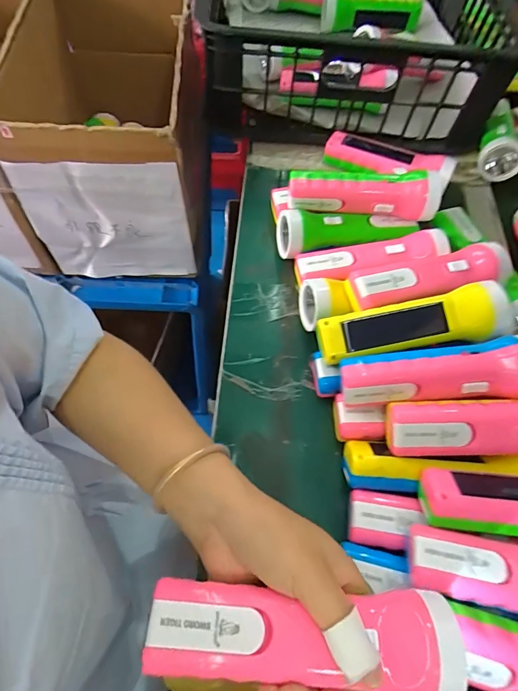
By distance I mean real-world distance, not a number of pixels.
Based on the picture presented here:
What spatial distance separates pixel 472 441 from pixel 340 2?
0.687 metres

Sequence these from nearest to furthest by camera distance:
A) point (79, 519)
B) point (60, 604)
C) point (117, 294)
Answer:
point (60, 604)
point (79, 519)
point (117, 294)

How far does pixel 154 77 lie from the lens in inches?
29.78

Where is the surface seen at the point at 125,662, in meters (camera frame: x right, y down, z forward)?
(-0.115, 0.272, 0.350)

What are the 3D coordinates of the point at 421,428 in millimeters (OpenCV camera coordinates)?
(129, 65, 321)

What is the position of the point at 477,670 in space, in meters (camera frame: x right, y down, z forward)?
(0.137, 0.204, 0.255)

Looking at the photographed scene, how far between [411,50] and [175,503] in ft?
1.728

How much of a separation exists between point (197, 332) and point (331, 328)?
35.2cm

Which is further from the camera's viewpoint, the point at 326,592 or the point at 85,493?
the point at 85,493

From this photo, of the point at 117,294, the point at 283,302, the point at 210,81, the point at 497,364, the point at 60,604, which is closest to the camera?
the point at 60,604

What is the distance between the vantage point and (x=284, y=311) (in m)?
0.445

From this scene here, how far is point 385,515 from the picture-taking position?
0.323 metres

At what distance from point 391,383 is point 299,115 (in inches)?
15.81

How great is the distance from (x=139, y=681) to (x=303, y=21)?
94.1 centimetres

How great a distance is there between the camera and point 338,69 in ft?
1.866

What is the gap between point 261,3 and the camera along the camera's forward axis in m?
0.690

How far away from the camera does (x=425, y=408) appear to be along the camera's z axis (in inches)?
12.93

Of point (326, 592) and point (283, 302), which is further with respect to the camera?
point (283, 302)

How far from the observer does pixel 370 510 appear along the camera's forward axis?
32.7 cm

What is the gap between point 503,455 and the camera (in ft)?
1.082

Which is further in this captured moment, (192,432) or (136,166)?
(136,166)

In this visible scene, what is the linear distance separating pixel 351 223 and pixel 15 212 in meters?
0.431

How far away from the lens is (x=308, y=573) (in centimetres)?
21.2
